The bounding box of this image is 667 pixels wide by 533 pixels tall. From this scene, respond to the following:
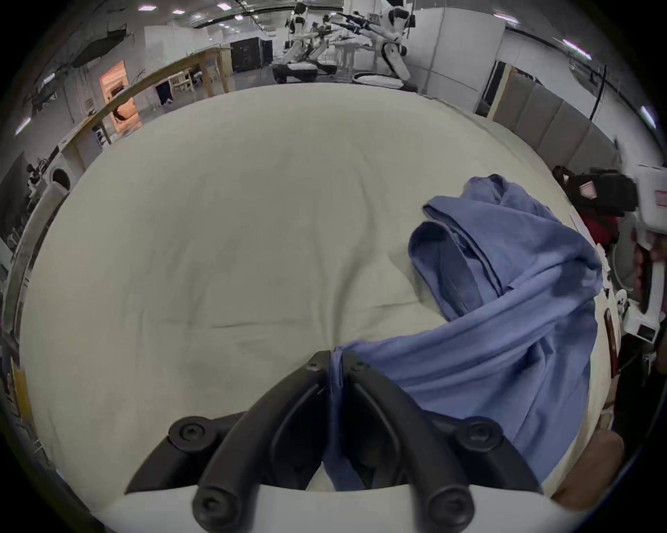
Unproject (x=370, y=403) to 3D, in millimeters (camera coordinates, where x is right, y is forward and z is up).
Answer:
(14, 65, -53)

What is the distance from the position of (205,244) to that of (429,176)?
0.247m

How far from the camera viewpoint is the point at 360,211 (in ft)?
0.534

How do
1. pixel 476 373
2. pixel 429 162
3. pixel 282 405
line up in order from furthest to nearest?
pixel 429 162, pixel 476 373, pixel 282 405

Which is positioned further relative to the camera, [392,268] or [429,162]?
[429,162]

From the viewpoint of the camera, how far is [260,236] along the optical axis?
0.143 m

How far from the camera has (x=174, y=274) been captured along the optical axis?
0.397 feet

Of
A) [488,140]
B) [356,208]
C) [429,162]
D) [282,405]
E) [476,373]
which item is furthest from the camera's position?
[488,140]

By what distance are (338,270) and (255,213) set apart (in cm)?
8.8

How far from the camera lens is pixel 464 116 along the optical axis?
1.550ft

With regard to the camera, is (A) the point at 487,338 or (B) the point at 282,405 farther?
(A) the point at 487,338

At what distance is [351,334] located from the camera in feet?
0.384

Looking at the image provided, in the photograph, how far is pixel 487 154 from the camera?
0.295 metres

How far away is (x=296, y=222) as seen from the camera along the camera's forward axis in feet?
0.499

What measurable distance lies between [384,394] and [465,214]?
0.492ft

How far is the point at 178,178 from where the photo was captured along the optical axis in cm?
18.3

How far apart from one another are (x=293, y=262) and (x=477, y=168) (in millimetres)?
331

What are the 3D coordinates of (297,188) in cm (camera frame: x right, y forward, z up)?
(-3.4, 17.3, 7.3)

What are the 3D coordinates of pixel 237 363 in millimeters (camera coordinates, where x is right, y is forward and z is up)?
(-56, 98, -56)

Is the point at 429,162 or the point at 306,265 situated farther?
the point at 429,162

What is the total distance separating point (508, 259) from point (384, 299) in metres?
0.114

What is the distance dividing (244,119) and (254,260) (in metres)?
0.330

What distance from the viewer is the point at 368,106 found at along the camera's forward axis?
13.73 inches
